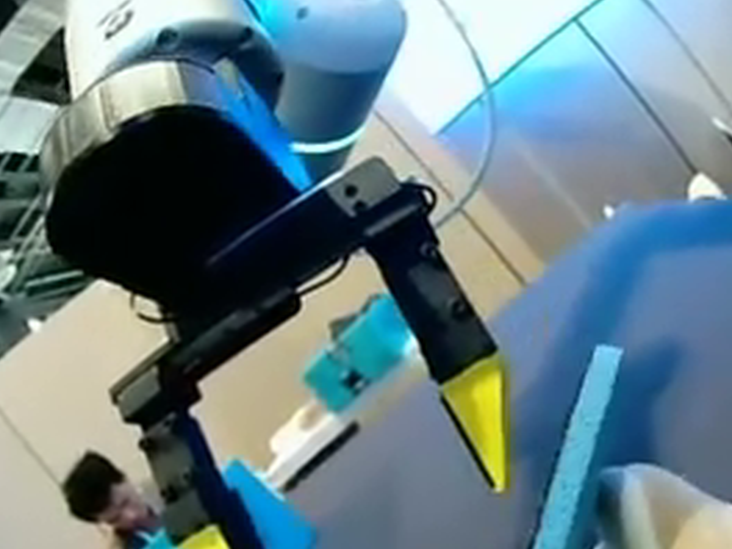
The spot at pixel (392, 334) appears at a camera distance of 1.689 m.
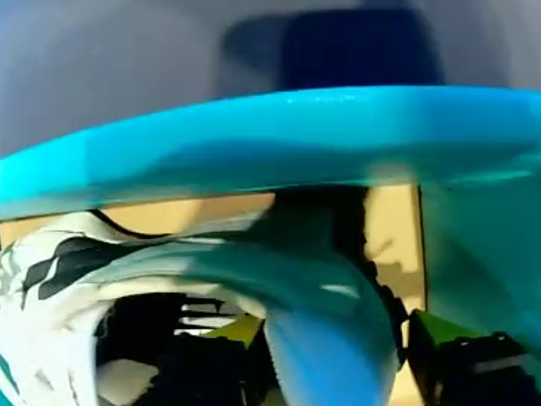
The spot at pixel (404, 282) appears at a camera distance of 0.162 m.
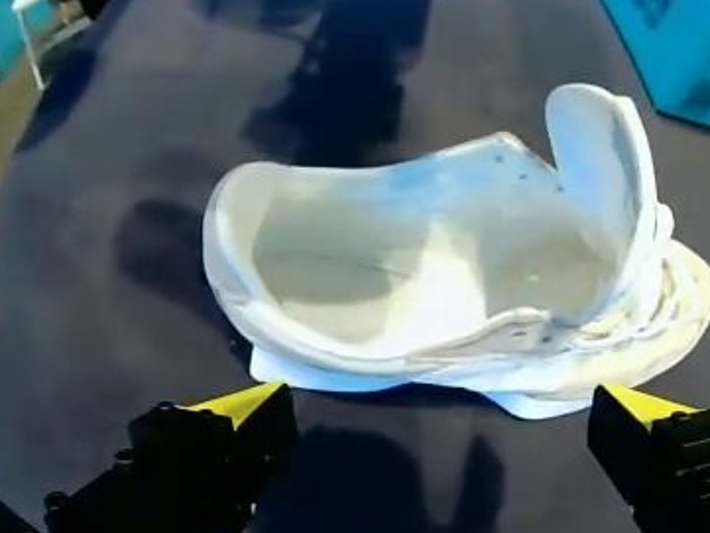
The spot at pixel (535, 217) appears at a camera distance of 0.170 m.
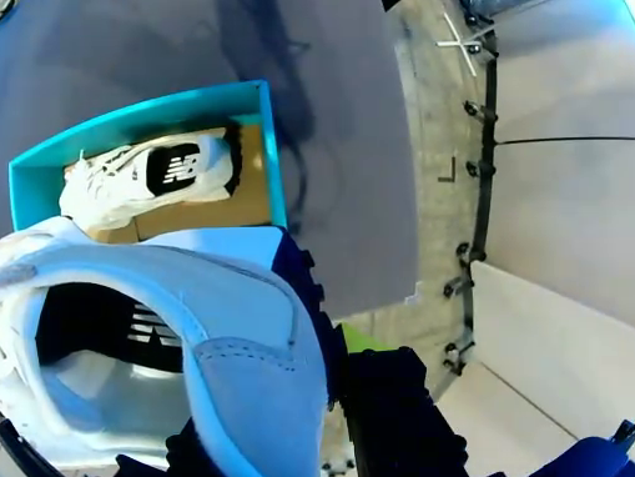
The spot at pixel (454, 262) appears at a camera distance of 1.445 m.
